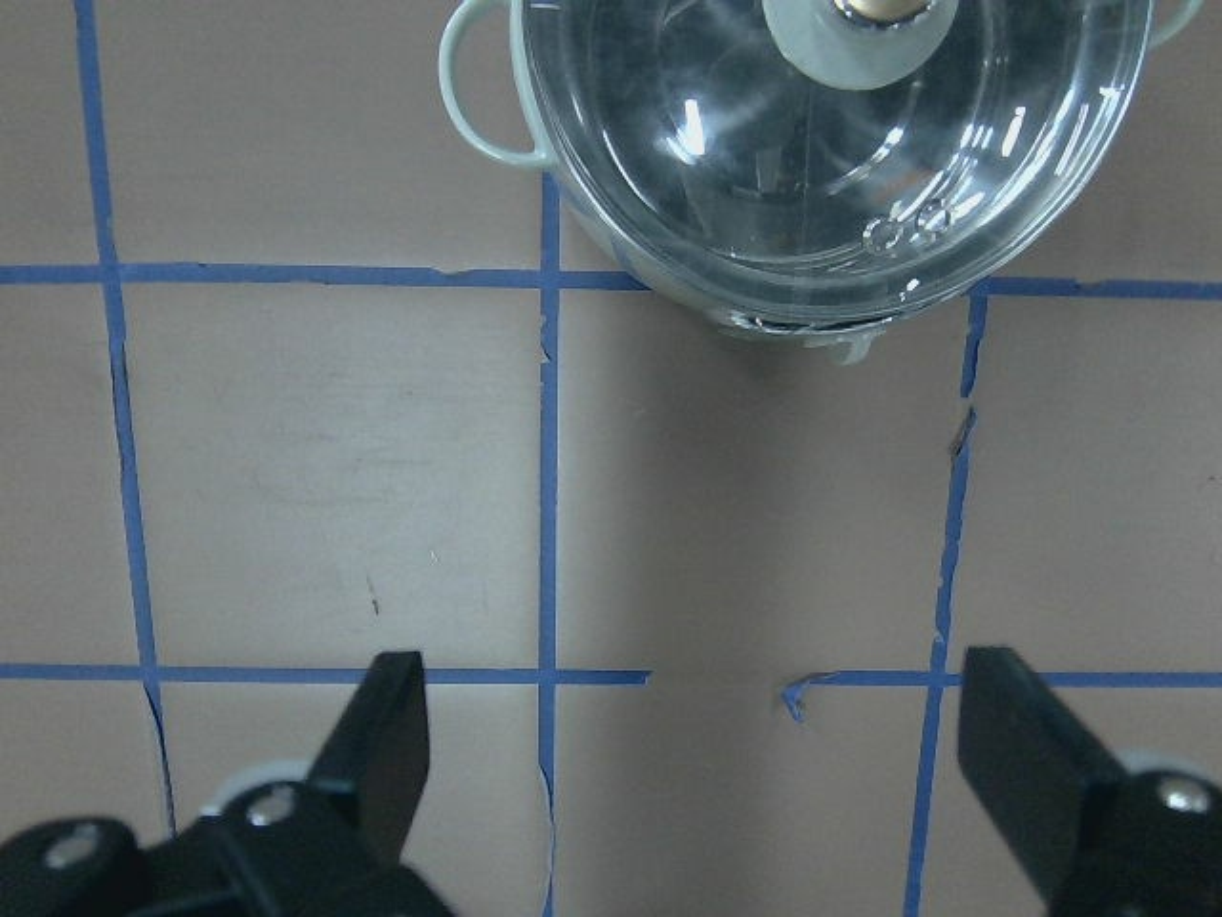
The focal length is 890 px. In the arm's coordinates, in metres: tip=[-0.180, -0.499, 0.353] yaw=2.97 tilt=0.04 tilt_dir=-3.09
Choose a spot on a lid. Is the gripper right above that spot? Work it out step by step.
Lid: at (804, 199)
Where the gripper would land: (634, 403)
Error right in the image ≈ 0.084 m
Error up in the image ≈ 0.105 m
Image right, in the arm's axes = (cos(yaw), sin(yaw)) = (cos(2.97), sin(2.97)) = (-0.985, 0.171)
Image up, in the arm's axes = (-sin(yaw), cos(yaw)) = (-0.171, -0.985)
Move = error right × image right + error up × image up = 0.084 × (-0.985, 0.171) + 0.105 × (-0.171, -0.985) = (-0.101, -0.089) m
Goal = tip + move = (-0.180, -0.499) + (-0.101, -0.089) = (-0.281, -0.588) m
Distance to move = √((-0.101)² + (-0.089)²) = 0.135 m
Lined up (within 0.02 m)? 0.135 ≥ 0.02, so no
